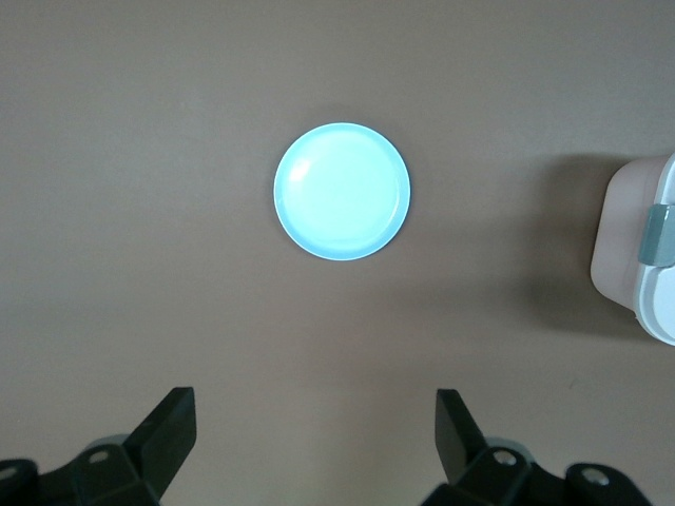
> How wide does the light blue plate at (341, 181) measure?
18.5 cm
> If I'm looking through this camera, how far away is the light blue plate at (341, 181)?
56.8 cm
